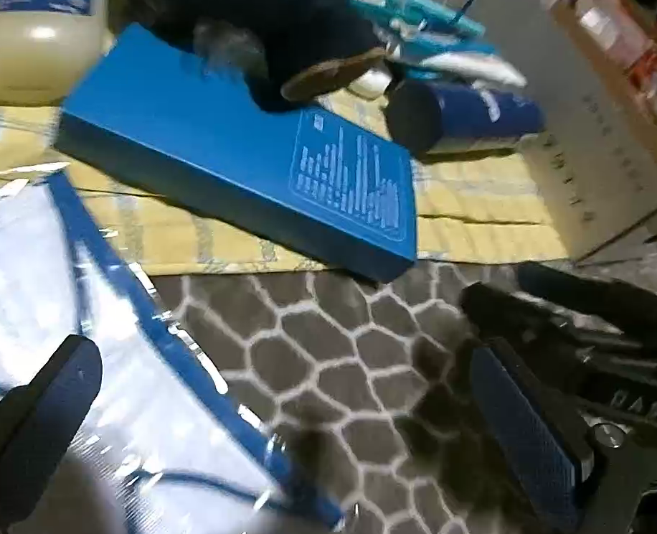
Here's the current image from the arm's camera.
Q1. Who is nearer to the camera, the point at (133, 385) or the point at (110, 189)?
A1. Between the point at (133, 385) and the point at (110, 189), the one that comes first in depth is the point at (133, 385).

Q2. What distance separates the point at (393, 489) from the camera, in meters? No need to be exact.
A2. Looking through the camera, the point at (393, 489) is about 0.18 metres away.

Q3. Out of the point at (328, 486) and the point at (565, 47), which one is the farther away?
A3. Depth comparison of the point at (328, 486) and the point at (565, 47): the farther is the point at (565, 47).

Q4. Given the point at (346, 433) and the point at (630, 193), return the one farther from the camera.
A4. Given the point at (346, 433) and the point at (630, 193), the farther one from the lens is the point at (630, 193).

